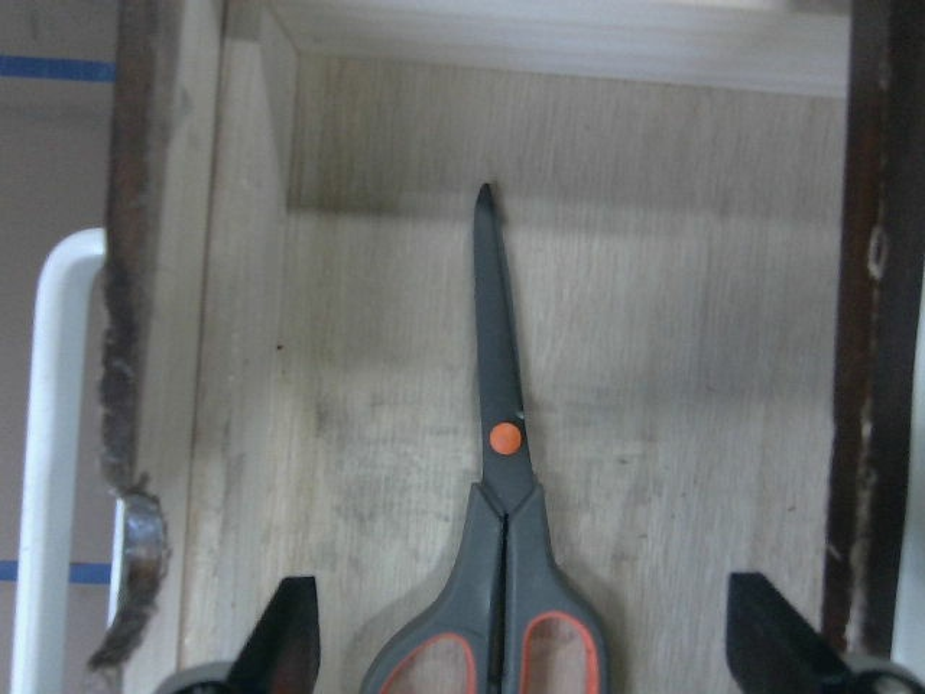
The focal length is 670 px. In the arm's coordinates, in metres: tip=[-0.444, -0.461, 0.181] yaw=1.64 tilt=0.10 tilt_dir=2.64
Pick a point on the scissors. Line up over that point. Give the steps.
Scissors: at (506, 586)
Where the gripper would land: (497, 526)
Offset right in the picture ≈ 0.003 m
Offset up in the picture ≈ -0.019 m
Picture right, in the arm's axes = (cos(yaw), sin(yaw)) = (cos(1.64), sin(1.64)) = (-0.069, 0.998)
Picture up, in the arm's axes = (-sin(yaw), cos(yaw)) = (-0.998, -0.069)
Move = offset right * picture right + offset up * picture up = 0.003 * (-0.069, 0.998) + (-0.019) * (-0.998, -0.069) = (0.019, 0.004) m
Target = tip + move = (-0.444, -0.461) + (0.019, 0.004) = (-0.425, -0.457) m
Length of the move = sqrt(0.019^2 + 0.004^2) = 0.019 m
Lined up before moving (within 0.02 m)? 0.019 < 0.02, so yes
